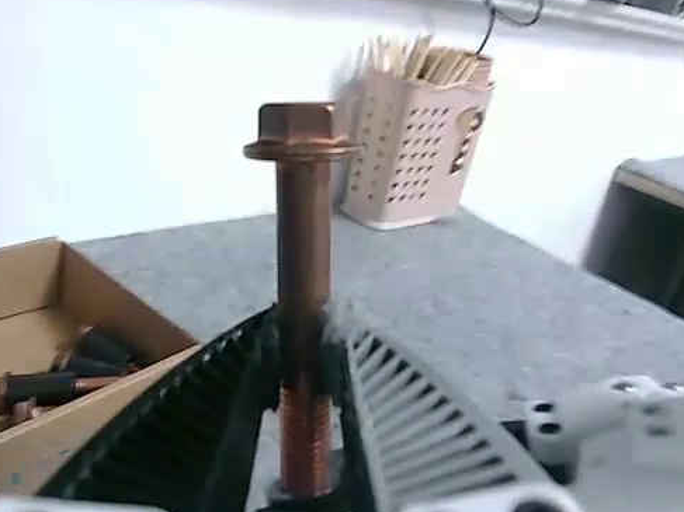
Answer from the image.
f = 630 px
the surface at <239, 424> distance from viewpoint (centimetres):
10.1
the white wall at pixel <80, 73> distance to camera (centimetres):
48.4
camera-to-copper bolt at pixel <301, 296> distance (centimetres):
11.8
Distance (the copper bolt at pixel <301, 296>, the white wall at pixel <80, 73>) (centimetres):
44.2
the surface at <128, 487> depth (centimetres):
8.2
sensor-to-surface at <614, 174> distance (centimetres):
115.8
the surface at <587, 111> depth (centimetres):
101.3
